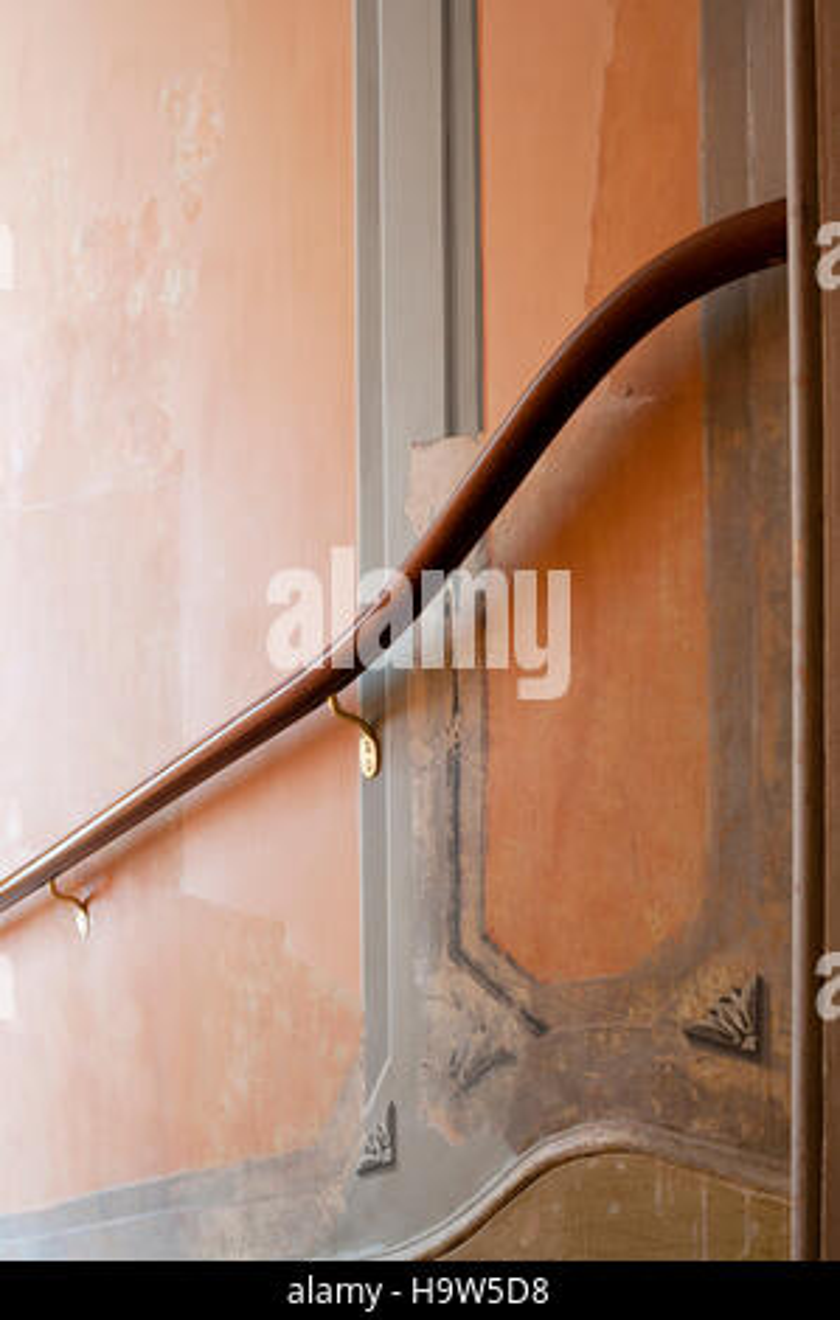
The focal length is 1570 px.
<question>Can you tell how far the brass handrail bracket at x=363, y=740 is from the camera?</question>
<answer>About 1.54 m.</answer>
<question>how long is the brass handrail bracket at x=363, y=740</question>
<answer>About 0.09 m.</answer>
